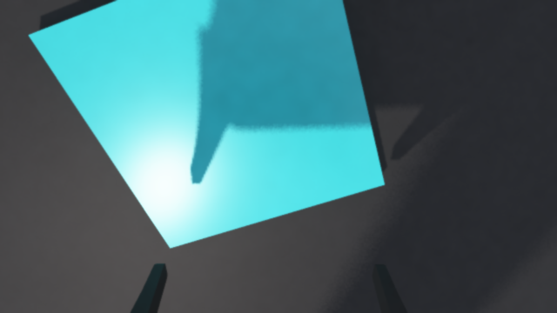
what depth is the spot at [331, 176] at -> 0.133 meters
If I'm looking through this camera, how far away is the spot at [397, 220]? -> 0.153 meters
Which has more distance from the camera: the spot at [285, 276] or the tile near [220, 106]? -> the spot at [285, 276]
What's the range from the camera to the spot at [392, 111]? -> 0.128 meters
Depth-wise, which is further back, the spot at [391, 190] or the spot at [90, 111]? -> the spot at [391, 190]
